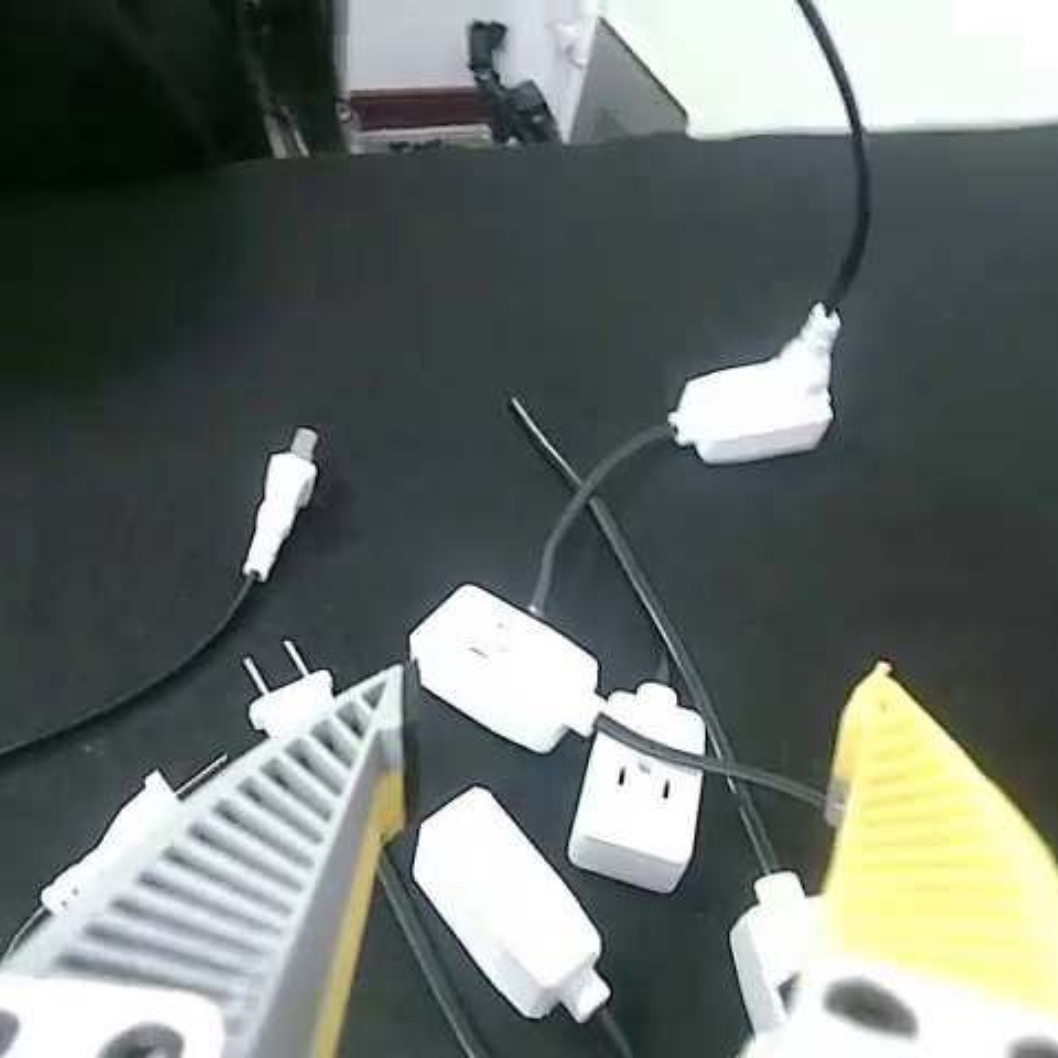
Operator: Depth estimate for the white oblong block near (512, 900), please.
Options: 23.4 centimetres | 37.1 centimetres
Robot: 23.4 centimetres
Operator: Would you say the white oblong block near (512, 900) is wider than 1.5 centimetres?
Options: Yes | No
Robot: Yes
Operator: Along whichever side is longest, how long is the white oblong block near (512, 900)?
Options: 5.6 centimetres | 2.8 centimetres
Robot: 5.6 centimetres
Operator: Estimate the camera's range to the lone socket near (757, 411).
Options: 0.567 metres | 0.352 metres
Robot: 0.352 metres
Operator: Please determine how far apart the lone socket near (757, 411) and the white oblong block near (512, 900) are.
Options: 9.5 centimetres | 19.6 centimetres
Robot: 19.6 centimetres
